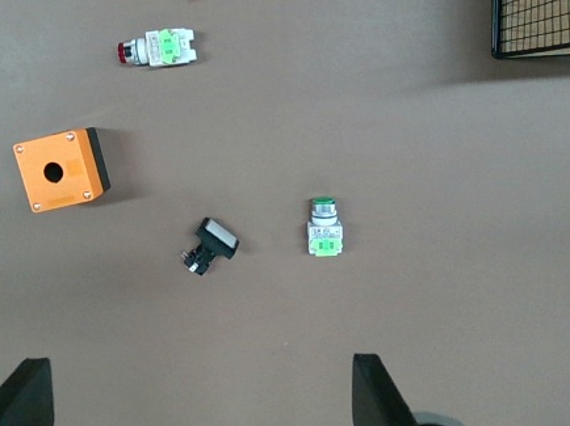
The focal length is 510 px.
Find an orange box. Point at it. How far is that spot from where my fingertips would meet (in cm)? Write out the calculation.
Where the fingertips would meet: at (205, 365), depth ≈ 16.4 cm
Orange box: at (63, 167), depth ≈ 53.3 cm
Ahead = object depth − fingertip depth = 53.3 − 16.4 = 36.9 cm
Right of the fingertips ≈ -17.2 cm
Down from the fingertips ≈ -6.9 cm
Straight-line distance = √(ahead² + right² + down²) = √(36.9² + (-17.2)² + (-6.9)²) = 41.3 cm
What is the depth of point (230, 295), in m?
0.616
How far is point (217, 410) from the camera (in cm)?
64.3
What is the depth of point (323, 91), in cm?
57.1
